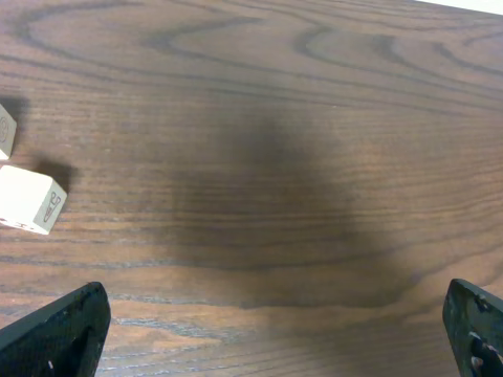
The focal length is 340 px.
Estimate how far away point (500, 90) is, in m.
0.383
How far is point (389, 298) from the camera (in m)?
0.262
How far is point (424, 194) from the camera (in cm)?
30.6
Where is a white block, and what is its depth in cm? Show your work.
Pixel: (24, 197)
Opposite edges: (11, 225), (37, 173)
Span in pixels = sqrt((37 - 11)**2 + (225 - 173)**2) = 58 px
Physical span ~ 3.4 cm
Depth = focal length * physical span / span in pixels = 340 * 3.4 / 58 = 19.9 cm
